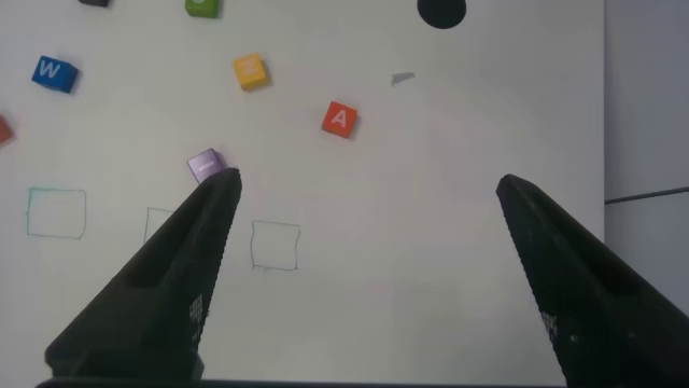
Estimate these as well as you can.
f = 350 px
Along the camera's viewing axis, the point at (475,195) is 38.6 cm out.
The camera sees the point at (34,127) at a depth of 36.9 cm.
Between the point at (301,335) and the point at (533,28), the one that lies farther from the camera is the point at (533,28).
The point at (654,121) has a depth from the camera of 35.8 cm.
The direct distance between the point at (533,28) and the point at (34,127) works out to 57.4 cm.
